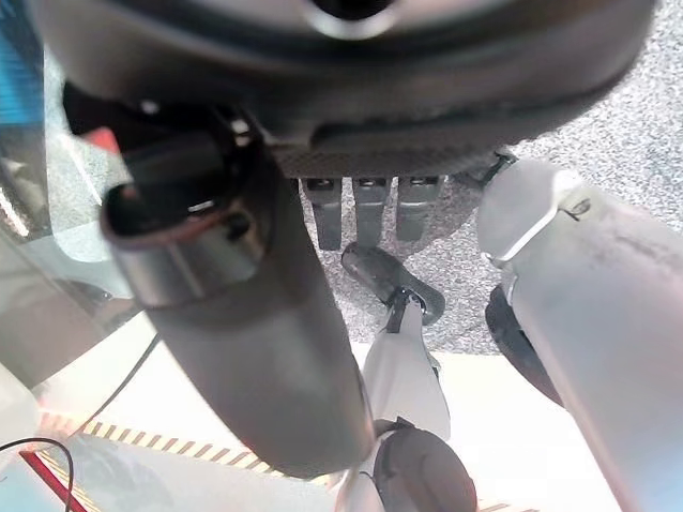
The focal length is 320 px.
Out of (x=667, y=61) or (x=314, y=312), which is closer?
(x=314, y=312)

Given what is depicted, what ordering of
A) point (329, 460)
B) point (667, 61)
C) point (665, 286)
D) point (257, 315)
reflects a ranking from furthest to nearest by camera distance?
point (667, 61) > point (665, 286) > point (329, 460) > point (257, 315)

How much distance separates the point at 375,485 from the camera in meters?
0.231

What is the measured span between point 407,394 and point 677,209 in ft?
1.683

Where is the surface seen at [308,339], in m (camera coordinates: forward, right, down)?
(0.066, -0.007, 0.017)

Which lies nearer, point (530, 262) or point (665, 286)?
point (665, 286)

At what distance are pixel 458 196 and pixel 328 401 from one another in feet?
1.746

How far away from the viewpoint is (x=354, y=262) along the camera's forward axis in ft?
2.029

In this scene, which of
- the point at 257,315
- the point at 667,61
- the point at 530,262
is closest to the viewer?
the point at 257,315

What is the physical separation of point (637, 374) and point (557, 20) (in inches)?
4.06

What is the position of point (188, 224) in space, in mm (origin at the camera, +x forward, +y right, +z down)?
(49, -23, -5)

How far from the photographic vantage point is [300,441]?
7.7cm

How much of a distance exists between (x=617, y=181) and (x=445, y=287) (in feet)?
0.994

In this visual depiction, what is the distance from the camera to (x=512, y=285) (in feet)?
0.644

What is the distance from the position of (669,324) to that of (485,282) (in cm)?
52.0

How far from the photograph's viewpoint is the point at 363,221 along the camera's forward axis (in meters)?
0.147

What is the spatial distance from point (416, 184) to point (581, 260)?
0.098m

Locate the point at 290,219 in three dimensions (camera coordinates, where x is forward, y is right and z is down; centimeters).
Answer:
(6.3, -1.0, -0.7)

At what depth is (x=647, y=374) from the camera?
0.093m

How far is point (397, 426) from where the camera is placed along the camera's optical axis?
26.8cm

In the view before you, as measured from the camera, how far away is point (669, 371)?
0.292 feet

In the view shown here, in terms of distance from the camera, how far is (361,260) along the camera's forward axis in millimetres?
617

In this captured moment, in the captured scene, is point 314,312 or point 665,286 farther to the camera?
point 665,286
